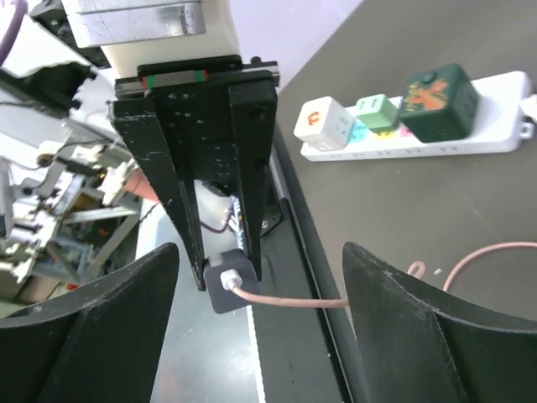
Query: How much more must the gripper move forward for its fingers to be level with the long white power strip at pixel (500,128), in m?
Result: 0.18 meters
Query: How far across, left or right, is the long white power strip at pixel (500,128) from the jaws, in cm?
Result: right 23 centimeters
